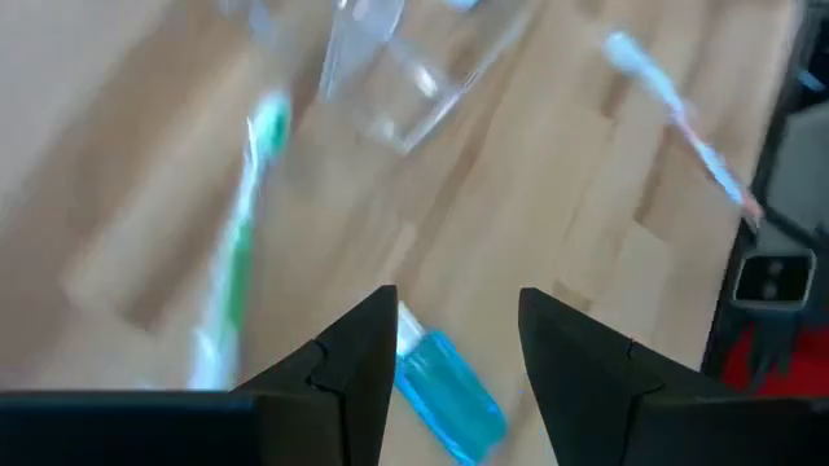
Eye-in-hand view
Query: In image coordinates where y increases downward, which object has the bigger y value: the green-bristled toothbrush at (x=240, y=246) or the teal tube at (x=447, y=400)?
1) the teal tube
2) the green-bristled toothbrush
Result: 1) the teal tube
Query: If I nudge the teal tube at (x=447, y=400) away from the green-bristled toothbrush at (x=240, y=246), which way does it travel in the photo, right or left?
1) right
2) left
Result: 1) right
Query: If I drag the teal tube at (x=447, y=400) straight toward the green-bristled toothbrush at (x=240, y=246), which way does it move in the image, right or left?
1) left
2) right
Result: 1) left
